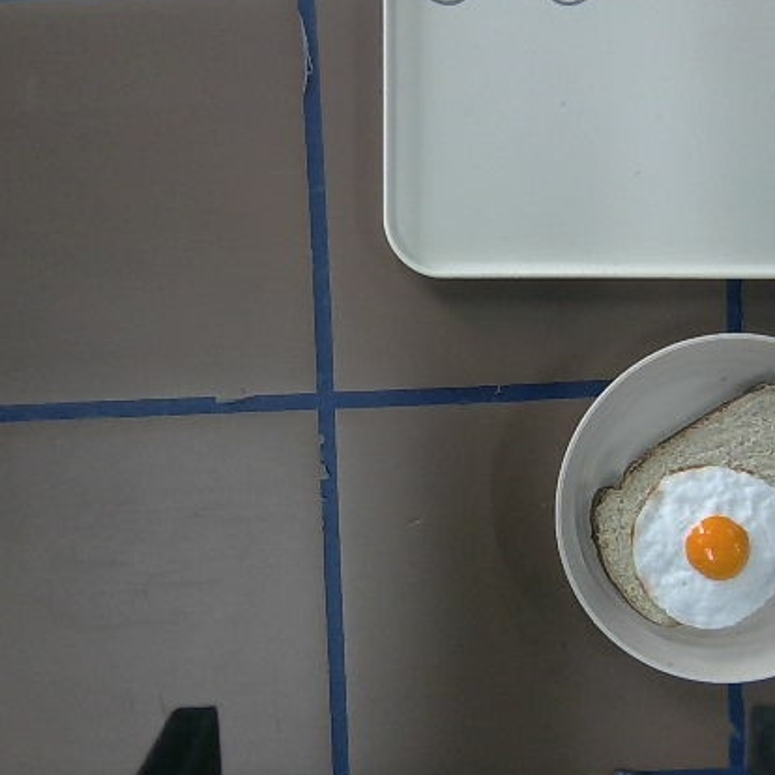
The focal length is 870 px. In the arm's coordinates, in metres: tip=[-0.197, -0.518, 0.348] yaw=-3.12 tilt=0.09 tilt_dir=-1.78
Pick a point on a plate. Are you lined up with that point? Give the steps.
Plate: at (669, 390)
Going straight down, the gripper lands at: (424, 498)
Gap right in the picture ≈ 0.139 m
Gap up in the picture ≈ 0.060 m
Picture right, in the arm's axes = (cos(yaw), sin(yaw)) = (cos(-3.12), sin(-3.12)) = (-1.000, -0.022)
Picture up, in the arm's axes = (-sin(yaw), cos(yaw)) = (0.022, -1.000)
Move = gap right × picture right + gap up × picture up = 0.139 × (-1.000, -0.022) + 0.060 × (0.022, -1.000) = (-0.138, -0.063) m
Goal = tip + move = (-0.197, -0.518) + (-0.138, -0.063) = (-0.335, -0.581) m
Distance to move = √((-0.138)² + (-0.063)²) = 0.152 m
Lined up (within 0.02 m)? 0.152 ≥ 0.02, so no
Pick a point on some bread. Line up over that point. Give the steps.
Bread: at (751, 433)
Going straight down, the gripper lands at: (424, 498)
Gap right in the picture ≈ 0.185 m
Gap up in the picture ≈ 0.034 m
Picture right, in the arm's axes = (cos(yaw), sin(yaw)) = (cos(-3.12), sin(-3.12)) = (-1.000, -0.022)
Picture up, in the arm's axes = (-sin(yaw), cos(yaw)) = (0.022, -1.000)
Move = gap right × picture right + gap up × picture up = 0.185 × (-1.000, -0.022) + 0.034 × (0.022, -1.000) = (-0.184, -0.038) m
Goal = tip + move = (-0.197, -0.518) + (-0.184, -0.038) = (-0.381, -0.556) m
Distance to move = √((-0.184)² + (-0.038)²) = 0.188 m
Lined up already (within 0.02 m)? 0.188 ≥ 0.02, so no
